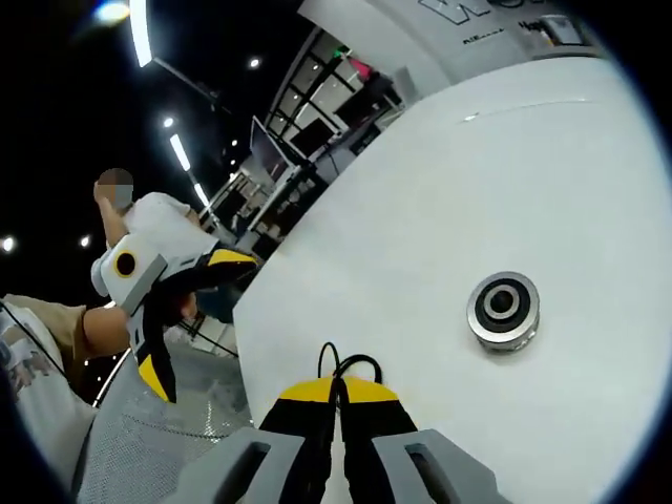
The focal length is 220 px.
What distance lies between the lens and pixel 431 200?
0.23m

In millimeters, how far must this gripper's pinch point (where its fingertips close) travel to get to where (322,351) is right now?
73

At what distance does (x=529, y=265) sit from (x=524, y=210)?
5.4cm

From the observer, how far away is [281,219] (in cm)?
298.8

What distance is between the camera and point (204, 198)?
3.95m

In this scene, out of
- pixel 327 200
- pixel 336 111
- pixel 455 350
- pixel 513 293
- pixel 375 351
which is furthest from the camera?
pixel 336 111

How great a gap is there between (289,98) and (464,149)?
4116 mm

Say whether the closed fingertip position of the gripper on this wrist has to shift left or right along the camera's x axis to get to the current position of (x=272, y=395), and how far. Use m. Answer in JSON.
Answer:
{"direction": "left", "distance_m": 0.074}

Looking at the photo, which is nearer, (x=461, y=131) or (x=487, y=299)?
(x=487, y=299)

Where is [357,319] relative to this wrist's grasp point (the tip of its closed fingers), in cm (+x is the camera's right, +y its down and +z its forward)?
(1.3, -1.5, 6.7)

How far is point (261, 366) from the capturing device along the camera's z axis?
0.26 metres

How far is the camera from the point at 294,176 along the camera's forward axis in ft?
2.06

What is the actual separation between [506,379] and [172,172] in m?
3.93

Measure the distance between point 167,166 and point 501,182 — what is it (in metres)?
3.67

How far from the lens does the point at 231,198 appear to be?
2956mm

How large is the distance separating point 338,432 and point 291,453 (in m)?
0.10

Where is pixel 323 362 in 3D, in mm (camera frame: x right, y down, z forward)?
(-13, 86, 185)

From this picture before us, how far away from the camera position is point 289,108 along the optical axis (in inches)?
128.82

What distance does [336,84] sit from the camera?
8.125 feet

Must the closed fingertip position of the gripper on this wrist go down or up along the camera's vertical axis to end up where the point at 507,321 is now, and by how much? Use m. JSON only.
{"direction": "up", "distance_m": 0.035}

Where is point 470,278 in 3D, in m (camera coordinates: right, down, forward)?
(0.091, 0.008, 0.133)

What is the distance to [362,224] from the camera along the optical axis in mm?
312

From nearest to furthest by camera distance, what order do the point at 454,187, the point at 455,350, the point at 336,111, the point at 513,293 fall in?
the point at 513,293 < the point at 455,350 < the point at 454,187 < the point at 336,111

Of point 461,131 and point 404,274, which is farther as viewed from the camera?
point 461,131

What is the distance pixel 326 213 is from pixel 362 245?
24.2cm

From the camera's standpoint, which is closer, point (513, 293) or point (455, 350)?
point (513, 293)

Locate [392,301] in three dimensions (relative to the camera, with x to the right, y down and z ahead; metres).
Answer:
(0.044, 0.029, 0.176)
